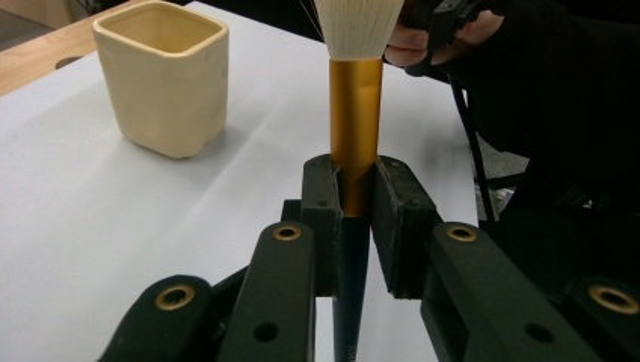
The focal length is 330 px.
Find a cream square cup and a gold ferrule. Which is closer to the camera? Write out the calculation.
Cream square cup: at (154, 64), depth: about 24.2 cm
Gold ferrule: at (353, 74), depth: about 8.3 cm
Depths: 8.3 < 24.2
Closer: gold ferrule
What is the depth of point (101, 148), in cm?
30.7
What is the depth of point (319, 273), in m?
0.077
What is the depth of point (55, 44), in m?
0.434
